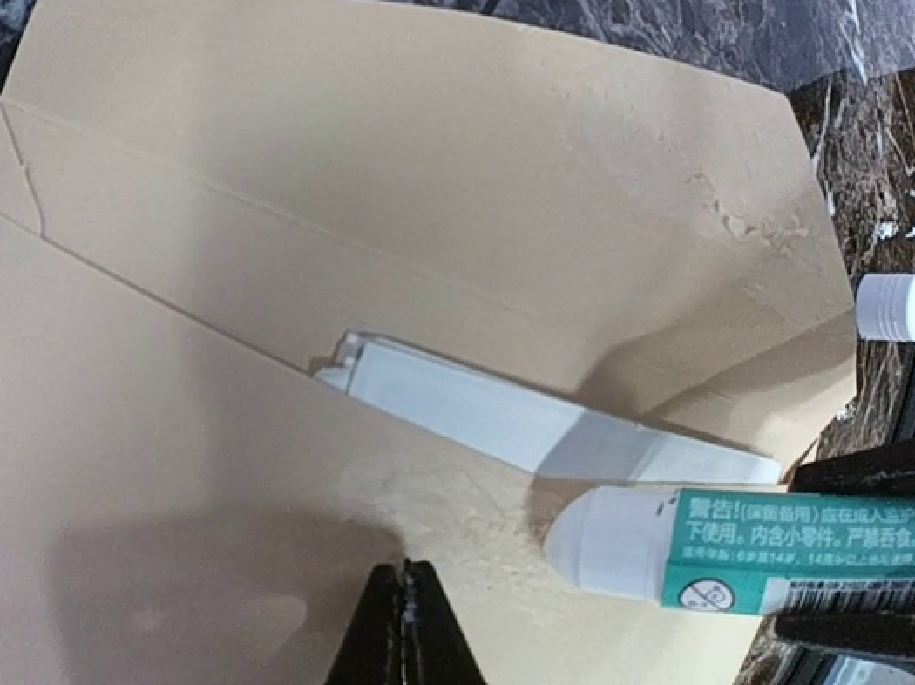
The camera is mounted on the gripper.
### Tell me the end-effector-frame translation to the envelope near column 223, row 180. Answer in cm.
2.8 left, 6.3 up, 2.3 forward

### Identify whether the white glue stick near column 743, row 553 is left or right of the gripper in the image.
right

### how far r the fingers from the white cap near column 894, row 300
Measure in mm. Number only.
181

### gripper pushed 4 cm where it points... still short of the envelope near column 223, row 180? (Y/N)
N

